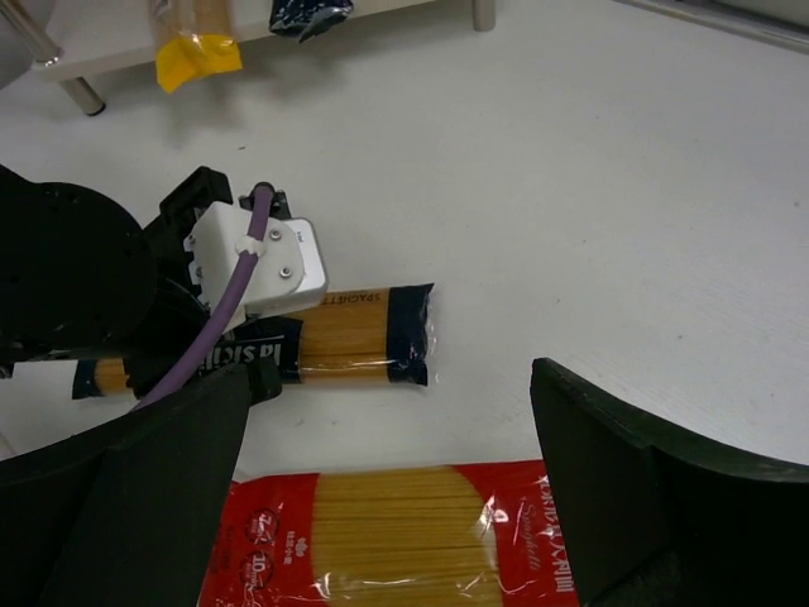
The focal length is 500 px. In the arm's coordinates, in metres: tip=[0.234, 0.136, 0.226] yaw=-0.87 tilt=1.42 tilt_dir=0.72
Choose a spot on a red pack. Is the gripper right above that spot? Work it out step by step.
Red pack: at (439, 536)
Going straight down, the gripper lands at: (441, 491)
Gap right in the image ≈ -0.003 m
Gap up in the image ≈ -0.025 m
Image right, in the arm's axes = (cos(yaw), sin(yaw)) = (cos(-0.87), sin(-0.87)) = (0.645, -0.764)
Image up, in the arm's axes = (-sin(yaw), cos(yaw)) = (0.764, 0.645)
Move = gap right · image right + gap up · image up = -0.003 · (0.645, -0.764) + (-0.025) · (0.764, 0.645) = (-0.021, -0.014) m
Target = tip + move = (0.234, 0.136) + (-0.021, -0.014) = (0.213, 0.122) m
Length of the move = √((-0.021)² + (-0.014)²) = 0.025 m
Lined up (within 0.02 m)? 0.025 ≥ 0.02, so no
